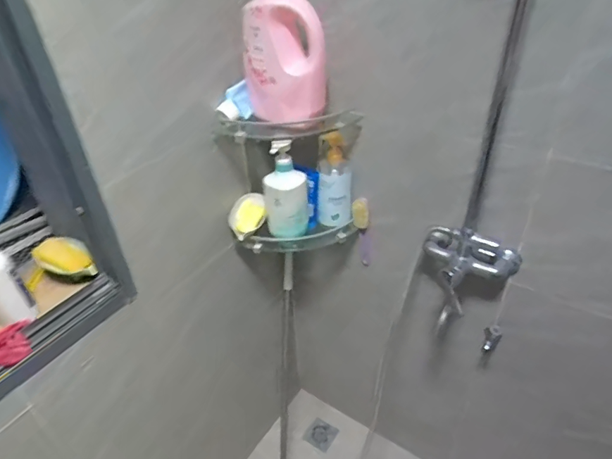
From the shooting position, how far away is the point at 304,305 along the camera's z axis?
147.8 centimetres

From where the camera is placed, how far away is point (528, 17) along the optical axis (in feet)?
1.94

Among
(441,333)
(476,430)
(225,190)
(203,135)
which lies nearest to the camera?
(203,135)

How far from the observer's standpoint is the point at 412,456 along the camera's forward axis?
1650mm

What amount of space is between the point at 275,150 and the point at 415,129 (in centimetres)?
30.6

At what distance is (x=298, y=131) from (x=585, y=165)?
0.53m

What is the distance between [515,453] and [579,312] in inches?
22.46

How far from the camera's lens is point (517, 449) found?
4.098ft

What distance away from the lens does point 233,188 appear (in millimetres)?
1021

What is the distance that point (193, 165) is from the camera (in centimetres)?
90.7

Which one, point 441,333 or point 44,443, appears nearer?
point 44,443

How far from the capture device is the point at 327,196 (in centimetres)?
105.1

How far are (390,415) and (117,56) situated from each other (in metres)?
1.25

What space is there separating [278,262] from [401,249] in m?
0.36

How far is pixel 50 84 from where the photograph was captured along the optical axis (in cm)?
62.6

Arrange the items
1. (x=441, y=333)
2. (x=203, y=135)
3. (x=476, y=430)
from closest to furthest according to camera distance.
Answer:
(x=203, y=135) → (x=441, y=333) → (x=476, y=430)

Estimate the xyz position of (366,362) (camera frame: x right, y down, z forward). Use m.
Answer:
(0.194, 0.427, 1.429)

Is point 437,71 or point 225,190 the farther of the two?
point 225,190

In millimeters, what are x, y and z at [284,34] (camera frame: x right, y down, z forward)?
(-38, -346, 790)

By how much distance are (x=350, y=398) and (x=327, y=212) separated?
826 millimetres

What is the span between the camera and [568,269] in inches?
36.61

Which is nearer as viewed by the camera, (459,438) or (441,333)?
(441,333)

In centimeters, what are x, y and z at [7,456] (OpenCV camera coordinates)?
(-50.9, 38.7, 75.7)
